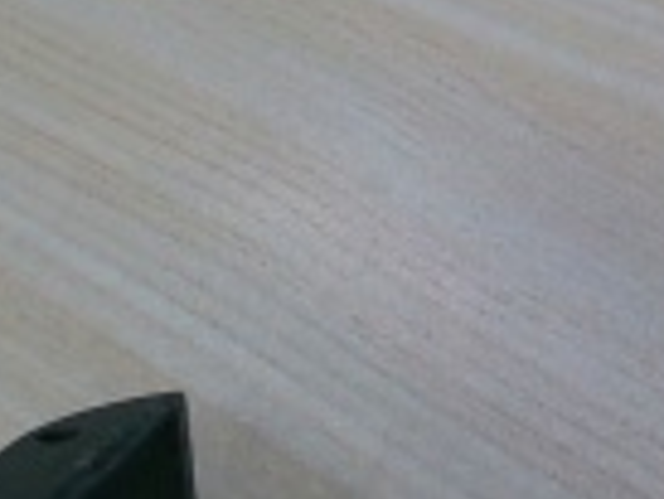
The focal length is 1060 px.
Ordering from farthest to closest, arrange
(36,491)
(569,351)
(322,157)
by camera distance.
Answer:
(322,157)
(569,351)
(36,491)

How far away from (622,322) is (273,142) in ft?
0.16

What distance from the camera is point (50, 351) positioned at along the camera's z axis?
0.12 meters

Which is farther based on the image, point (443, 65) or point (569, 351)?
point (443, 65)

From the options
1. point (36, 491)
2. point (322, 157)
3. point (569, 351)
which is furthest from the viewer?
point (322, 157)

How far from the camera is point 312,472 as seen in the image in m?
0.11

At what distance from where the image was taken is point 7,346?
0.12 m

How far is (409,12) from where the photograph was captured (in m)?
0.14

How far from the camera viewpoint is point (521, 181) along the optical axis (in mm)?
121

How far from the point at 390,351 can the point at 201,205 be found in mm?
30

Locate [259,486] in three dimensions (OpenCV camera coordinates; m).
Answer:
(-0.007, 0.024, 0.110)

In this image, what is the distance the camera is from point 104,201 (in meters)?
0.13

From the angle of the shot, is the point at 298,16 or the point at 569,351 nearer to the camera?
the point at 569,351

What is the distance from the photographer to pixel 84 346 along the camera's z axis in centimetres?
12.3

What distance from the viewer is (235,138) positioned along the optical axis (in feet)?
0.44

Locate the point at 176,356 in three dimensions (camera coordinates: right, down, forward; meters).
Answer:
(-0.016, 0.012, 0.120)

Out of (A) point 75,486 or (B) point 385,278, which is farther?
(B) point 385,278

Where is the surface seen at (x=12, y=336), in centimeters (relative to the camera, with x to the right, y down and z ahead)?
(-3.3, 1.0, 12.6)

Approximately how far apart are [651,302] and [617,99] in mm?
28

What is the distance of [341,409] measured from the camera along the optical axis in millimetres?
112

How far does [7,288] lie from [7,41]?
3.7cm
